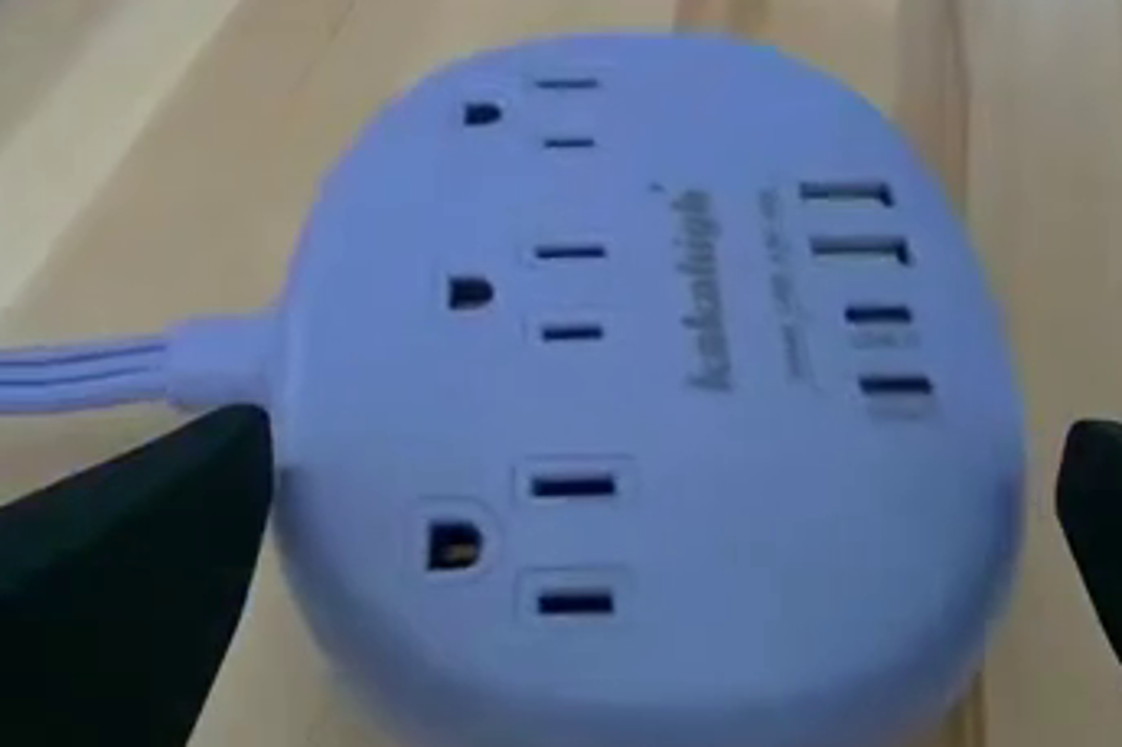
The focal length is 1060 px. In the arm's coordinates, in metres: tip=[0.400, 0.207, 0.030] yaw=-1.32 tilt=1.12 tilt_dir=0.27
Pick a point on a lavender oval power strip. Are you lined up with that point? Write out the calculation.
Lavender oval power strip: at (650, 380)
Spot straight below the gripper: (673, 463)
Offset right in the picture: about -0.003 m
Offset up in the picture: about 0.009 m
Picture right, in the arm's axes = (cos(yaw), sin(yaw)) = (cos(-1.32), sin(-1.32)) = (0.248, -0.969)
Picture up, in the arm's axes = (-sin(yaw), cos(yaw)) = (0.969, 0.248)
Move = offset right * picture right + offset up * picture up = -0.003 * (0.248, -0.969) + 0.009 * (0.969, 0.248) = (0.008, 0.005) m
Goal = tip + move = (0.400, 0.207) + (0.008, 0.005) = (0.408, 0.212) m
Length of the move = sqrt(0.008^2 + 0.005^2) = 0.009 m
Lined up (within 0.02 m)? 0.009 < 0.02, so yes
